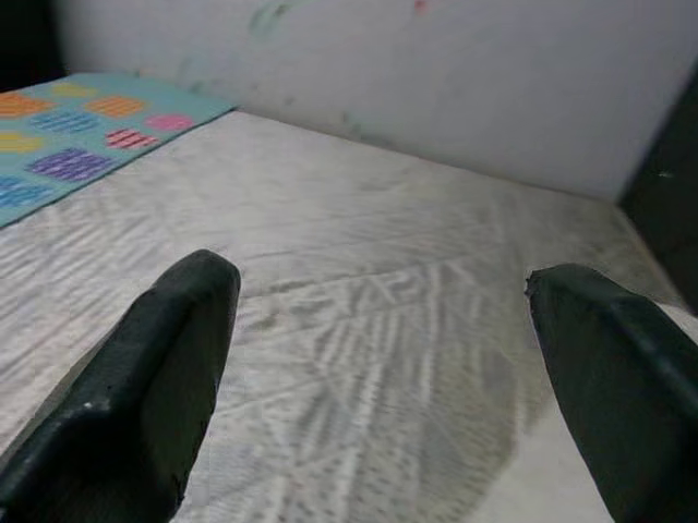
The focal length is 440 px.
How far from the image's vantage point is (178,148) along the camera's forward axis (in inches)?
42.80

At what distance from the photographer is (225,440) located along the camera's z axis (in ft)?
1.634

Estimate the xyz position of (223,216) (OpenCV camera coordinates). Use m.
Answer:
(-0.243, -0.082, 0.875)

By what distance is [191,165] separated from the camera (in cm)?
103.0

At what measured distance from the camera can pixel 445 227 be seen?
0.988 meters

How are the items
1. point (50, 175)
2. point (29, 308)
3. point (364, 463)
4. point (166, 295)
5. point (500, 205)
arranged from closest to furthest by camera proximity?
point (166, 295) < point (364, 463) < point (29, 308) < point (50, 175) < point (500, 205)

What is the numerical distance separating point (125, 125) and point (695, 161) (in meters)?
1.349

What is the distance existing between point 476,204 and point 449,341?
1.700 ft

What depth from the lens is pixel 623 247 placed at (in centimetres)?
105.0

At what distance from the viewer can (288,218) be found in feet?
2.976

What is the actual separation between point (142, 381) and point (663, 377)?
0.071 meters

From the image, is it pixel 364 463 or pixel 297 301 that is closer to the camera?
pixel 364 463

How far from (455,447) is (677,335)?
53.3 cm

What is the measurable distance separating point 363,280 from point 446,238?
261 mm

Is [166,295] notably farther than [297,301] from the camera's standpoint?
No

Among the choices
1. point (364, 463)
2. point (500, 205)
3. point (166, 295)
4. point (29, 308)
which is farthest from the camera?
point (500, 205)

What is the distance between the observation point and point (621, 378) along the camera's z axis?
7.0cm

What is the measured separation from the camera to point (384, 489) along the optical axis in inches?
19.10

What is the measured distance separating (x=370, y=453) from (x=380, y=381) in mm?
108

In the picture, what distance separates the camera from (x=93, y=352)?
63mm

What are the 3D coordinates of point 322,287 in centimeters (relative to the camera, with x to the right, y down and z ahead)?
(-4.1, 4.9, 74.7)

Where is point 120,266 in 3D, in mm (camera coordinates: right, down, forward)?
(-360, 13, 707)

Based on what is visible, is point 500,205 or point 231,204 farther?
point 500,205
